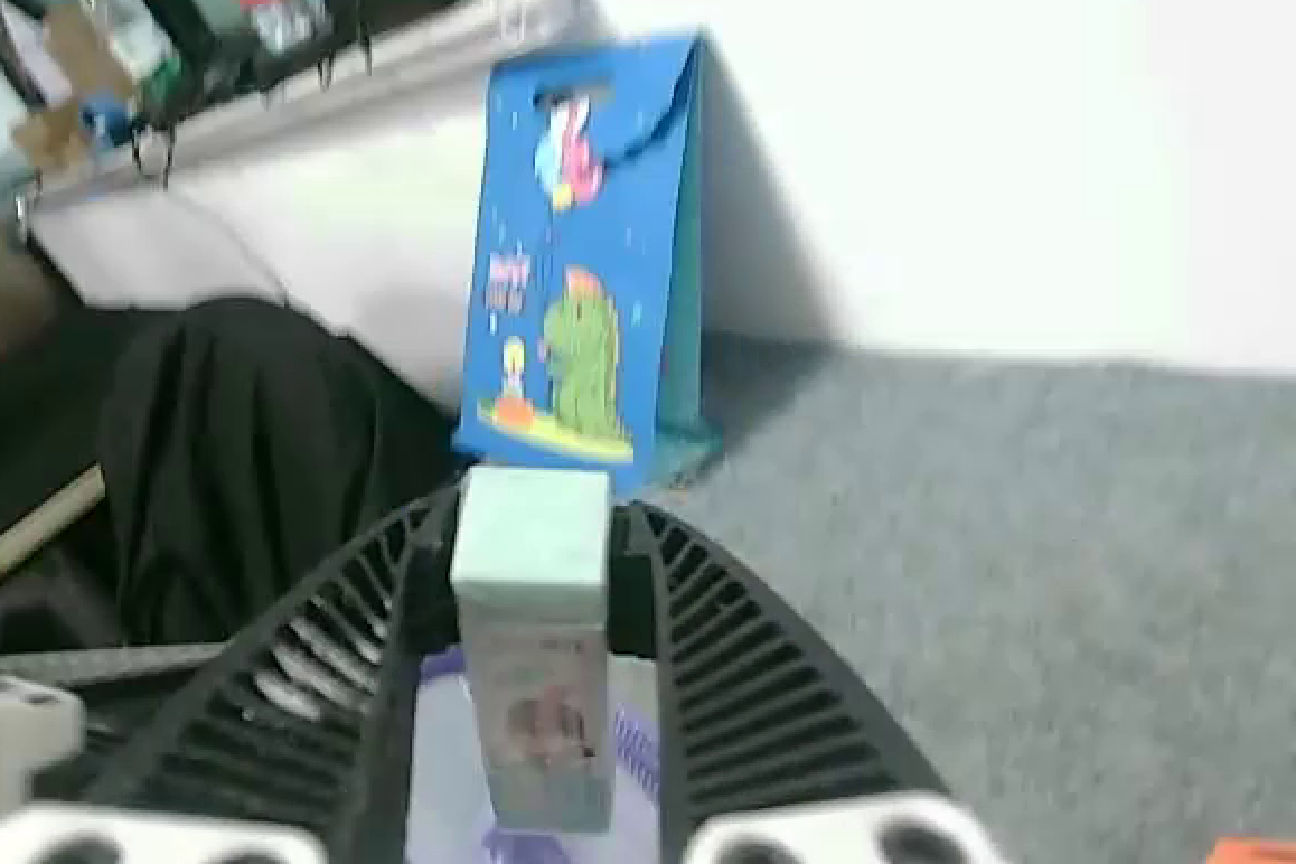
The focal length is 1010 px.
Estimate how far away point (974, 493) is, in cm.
44.1
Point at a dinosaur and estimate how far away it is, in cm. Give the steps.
Pixel: (583, 363)
Edges: (575, 269), (587, 434)
Size in pixels = √((587 − 575)² + (434 − 269)²) = 165 px
Physical size ≈ 10.2 cm
Depth = focal length × physical size ÷ size in pixels = 1010 × 10.2 ÷ 165 = 62.4 cm
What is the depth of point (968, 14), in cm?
46.8
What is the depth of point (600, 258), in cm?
61.3
